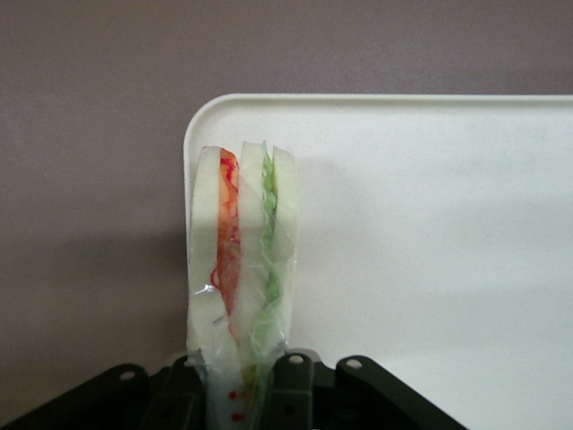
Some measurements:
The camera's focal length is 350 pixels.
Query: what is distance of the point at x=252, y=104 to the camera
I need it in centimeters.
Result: 22.6 centimeters
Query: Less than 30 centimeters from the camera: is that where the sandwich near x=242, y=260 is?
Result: yes
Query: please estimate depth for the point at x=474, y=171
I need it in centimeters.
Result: 23.1 centimeters
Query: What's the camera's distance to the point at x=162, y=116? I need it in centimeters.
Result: 22.8 centimeters
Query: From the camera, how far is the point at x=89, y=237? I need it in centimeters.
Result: 23.7 centimeters
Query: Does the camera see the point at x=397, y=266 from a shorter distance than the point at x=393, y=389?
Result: no
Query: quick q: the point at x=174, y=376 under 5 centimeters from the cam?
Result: no
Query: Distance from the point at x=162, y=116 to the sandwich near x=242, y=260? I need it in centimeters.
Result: 14.1 centimeters
